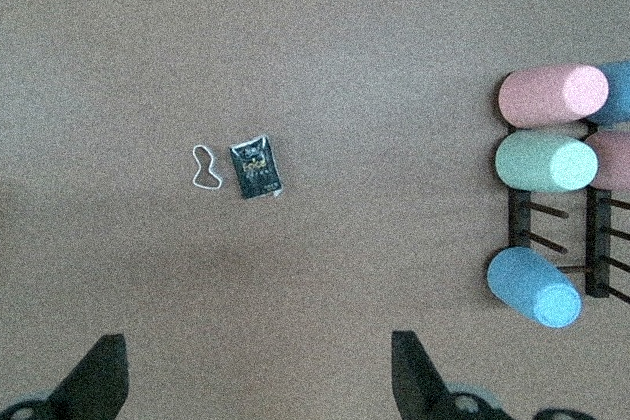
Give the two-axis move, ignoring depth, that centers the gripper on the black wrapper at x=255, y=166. 0.030 m left and 0.023 m up in the tool frame.
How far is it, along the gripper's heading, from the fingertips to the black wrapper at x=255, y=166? 0.423 m in the pointing direction.
